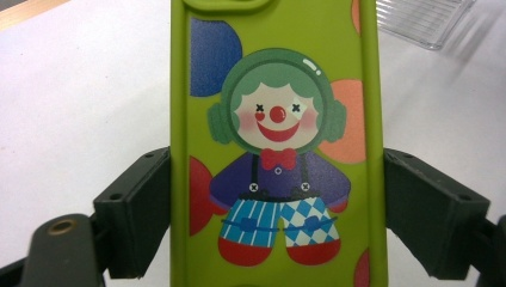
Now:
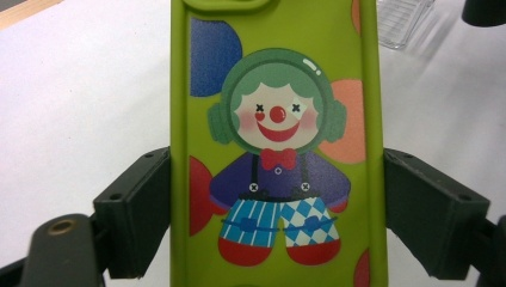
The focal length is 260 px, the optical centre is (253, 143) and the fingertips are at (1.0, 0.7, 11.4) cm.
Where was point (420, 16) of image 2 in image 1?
[461, 16]
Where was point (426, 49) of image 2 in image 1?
[463, 50]
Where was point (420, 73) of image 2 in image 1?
[457, 74]
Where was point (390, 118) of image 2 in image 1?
[426, 120]
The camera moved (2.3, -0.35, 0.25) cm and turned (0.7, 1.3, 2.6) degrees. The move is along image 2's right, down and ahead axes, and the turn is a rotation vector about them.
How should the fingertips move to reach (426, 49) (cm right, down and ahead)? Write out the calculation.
Same point in image 1: (463, 50)
Lens distortion: small
Without the rotation = (463, 50) rotated by (-0.7, -1.3, -2.6) degrees = (448, 46)
Parallax in x = 448 - 426 = 22 px
Pixels from centre = 448 - 253 = 195 px
Depth = (focal length × move right - pixels from centre × move ahead) / parallax = (260 × 2.3 - 195 × 0.25) / 22 = (598 - 48.75) / 22 = 549.25 / 22 = 25.0 cm
Right of the camera ≈ 16.9 cm
Down from the camera ≈ -9.1 cm
Offset = (right, down, depth) - fingertips = (16.9, -9.1, 25.0) - (1.0, 0.7, 11.4) = (15.9, -9.8, 13.6) cm
Is that point where the fingertips would close? no
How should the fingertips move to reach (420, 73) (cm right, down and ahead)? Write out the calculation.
Same point in image 1: (457, 74)
Lens distortion: small
Without the rotation = (457, 74) rotated by (-0.7, -1.3, -2.6) degrees = (444, 70)
Parallax in x = 444 - 420 = 24 px
Pixels from centre = 444 - 253 = 191 px
Depth = (focal length × move right - pixels from centre × move ahead) / parallax = (260 × 2.3 - 191 × 0.25) / 24 = (598 - 47.75) / 24 = 550.25 / 24 = 22.9 cm
Right of the camera ≈ 14.9 cm
Down from the camera ≈ -6.2 cm
Offset = (right, down, depth) - fingertips = (14.9, -6.2, 22.9) - (1.0, 0.7, 11.4) = (13.9, -6.9, 11.5) cm
Is that point where the fingertips would close? no
